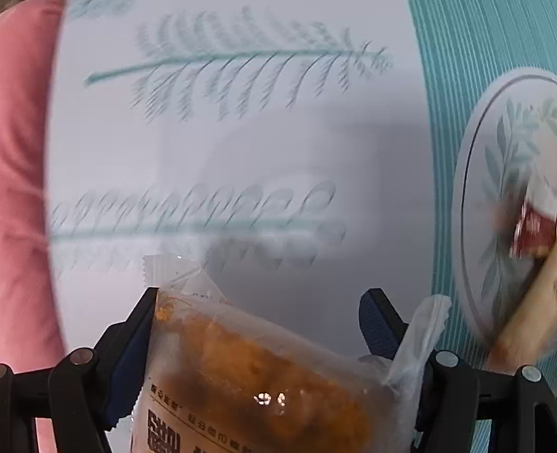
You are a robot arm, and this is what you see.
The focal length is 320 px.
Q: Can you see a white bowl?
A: Nope.
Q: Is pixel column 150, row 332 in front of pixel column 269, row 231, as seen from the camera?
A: Yep.
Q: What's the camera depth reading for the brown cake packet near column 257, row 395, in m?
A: About 0.070 metres from the camera.
